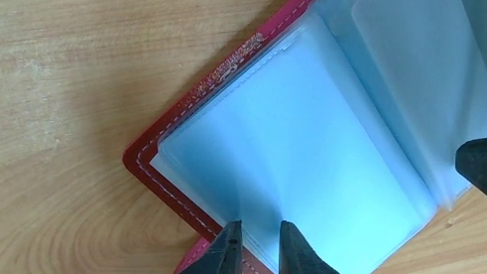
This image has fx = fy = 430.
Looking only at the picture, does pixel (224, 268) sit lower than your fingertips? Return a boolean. true
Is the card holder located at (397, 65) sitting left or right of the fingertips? right
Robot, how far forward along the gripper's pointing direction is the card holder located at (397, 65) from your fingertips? 3.8cm
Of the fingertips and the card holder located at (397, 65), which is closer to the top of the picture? the card holder located at (397, 65)
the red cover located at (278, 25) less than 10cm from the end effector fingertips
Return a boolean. true
